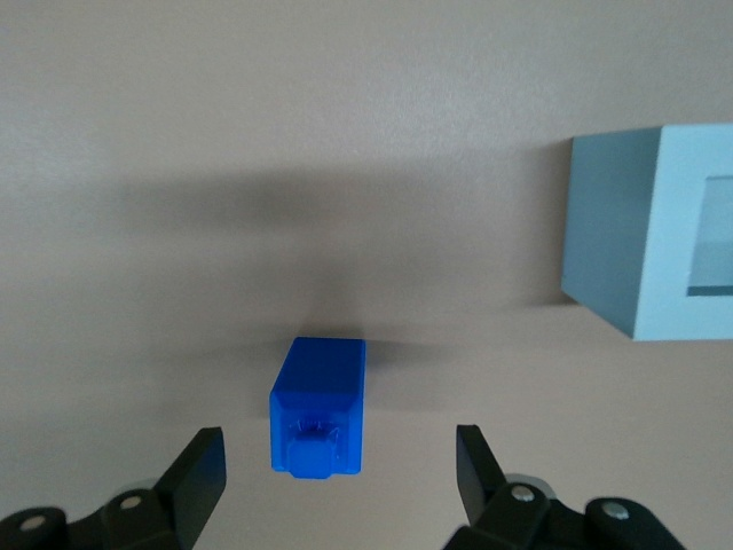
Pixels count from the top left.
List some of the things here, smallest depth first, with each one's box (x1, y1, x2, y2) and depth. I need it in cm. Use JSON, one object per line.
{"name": "blue plastic block", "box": [562, 124, 733, 340], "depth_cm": 18.1}
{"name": "blue plastic block", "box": [270, 337, 366, 479], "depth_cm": 21.7}

